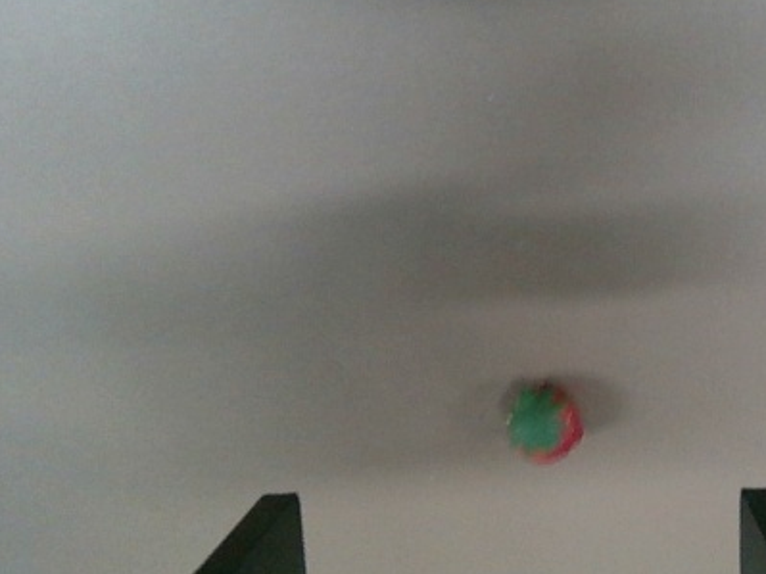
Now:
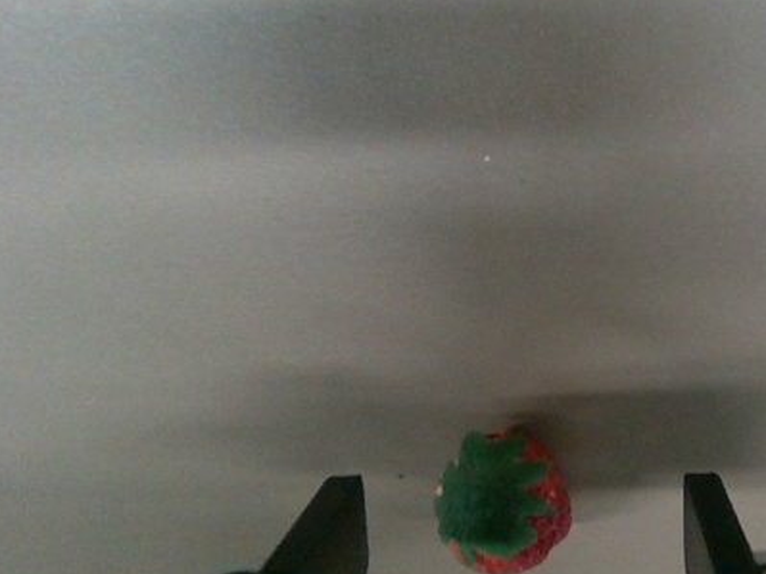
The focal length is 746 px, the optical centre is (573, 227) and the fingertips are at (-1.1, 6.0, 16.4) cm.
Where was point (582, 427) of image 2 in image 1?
[600, 382]
